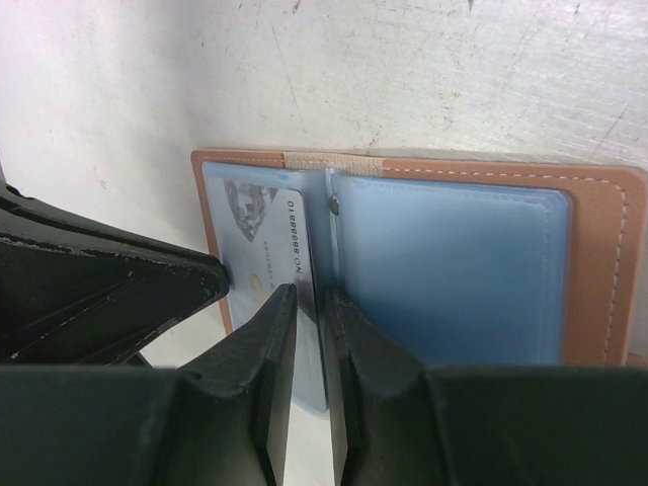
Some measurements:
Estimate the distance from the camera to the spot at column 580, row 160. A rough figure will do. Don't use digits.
nine centimetres
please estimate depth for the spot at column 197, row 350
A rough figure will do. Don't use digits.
twenty-six centimetres
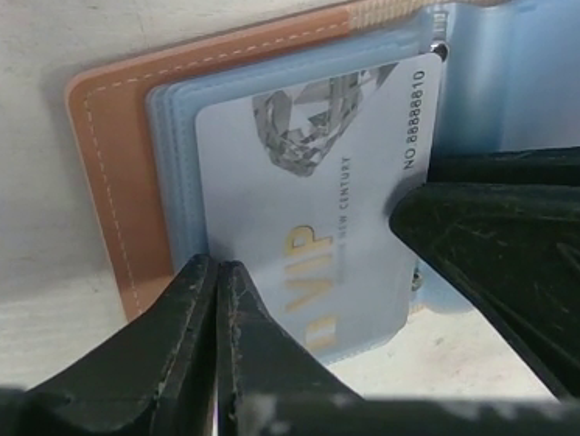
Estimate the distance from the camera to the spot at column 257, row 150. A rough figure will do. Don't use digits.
fourteen centimetres
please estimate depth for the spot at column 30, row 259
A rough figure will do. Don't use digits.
fourteen centimetres
